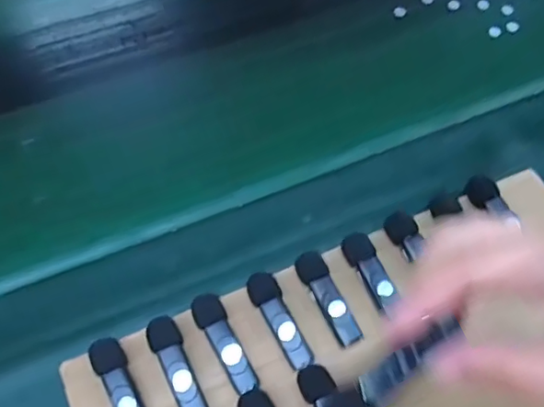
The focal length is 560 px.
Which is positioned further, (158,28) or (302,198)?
(158,28)

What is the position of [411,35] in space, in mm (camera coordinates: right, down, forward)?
(122, -145, 497)

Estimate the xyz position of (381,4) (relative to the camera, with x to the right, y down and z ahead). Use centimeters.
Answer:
(10.0, -18.0, 52.5)

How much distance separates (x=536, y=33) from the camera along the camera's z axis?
50.3 cm

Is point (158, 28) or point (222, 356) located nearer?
point (222, 356)

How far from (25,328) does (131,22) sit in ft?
0.927

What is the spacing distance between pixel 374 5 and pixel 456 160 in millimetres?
193

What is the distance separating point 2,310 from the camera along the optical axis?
36.4 centimetres

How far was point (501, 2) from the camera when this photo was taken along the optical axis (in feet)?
1.709

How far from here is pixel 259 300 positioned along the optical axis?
341 mm

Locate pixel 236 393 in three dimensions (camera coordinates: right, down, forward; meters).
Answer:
(-0.021, 0.111, 0.316)

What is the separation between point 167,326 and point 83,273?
0.282 feet

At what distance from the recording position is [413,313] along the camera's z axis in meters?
0.207

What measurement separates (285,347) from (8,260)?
20.1 centimetres

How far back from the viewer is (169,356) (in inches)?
12.61

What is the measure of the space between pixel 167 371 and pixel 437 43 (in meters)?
0.357

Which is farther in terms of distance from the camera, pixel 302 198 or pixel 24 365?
pixel 302 198

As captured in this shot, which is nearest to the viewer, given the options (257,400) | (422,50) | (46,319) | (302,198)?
(257,400)

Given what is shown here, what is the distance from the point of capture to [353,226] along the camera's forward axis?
1.235ft

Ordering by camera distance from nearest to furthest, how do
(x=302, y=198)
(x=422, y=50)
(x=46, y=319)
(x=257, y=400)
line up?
(x=257, y=400) < (x=46, y=319) < (x=302, y=198) < (x=422, y=50)

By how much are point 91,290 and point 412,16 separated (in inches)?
14.19

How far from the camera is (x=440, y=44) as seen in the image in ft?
1.612

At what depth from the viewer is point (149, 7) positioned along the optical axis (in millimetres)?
514
